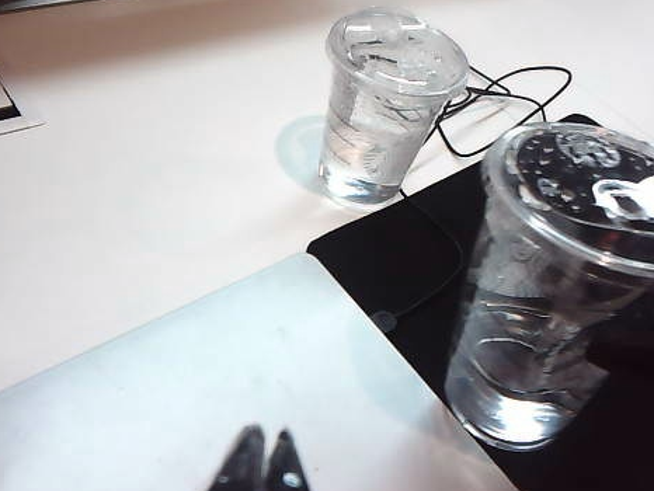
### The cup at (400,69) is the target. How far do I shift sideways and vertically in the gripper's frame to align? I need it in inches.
Go 2.0 inches right and 1.9 inches down.

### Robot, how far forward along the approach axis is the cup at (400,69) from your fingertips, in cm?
34.3 centimeters more.

